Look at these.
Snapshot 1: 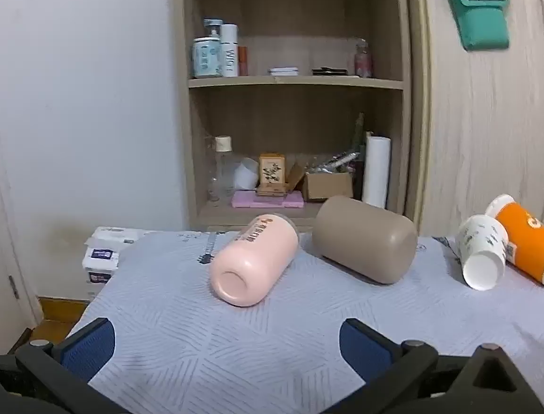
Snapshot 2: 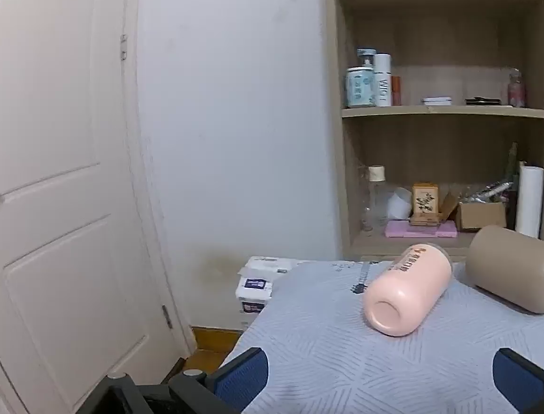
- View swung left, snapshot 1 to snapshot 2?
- Yes
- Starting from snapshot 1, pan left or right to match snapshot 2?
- Left
